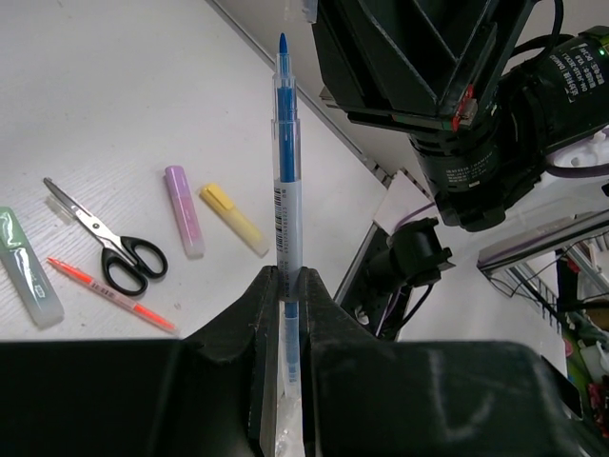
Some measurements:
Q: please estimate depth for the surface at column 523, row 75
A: roughly 21.7 cm
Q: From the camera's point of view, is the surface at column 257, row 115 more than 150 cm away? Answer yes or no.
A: no
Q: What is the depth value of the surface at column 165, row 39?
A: roughly 57.3 cm
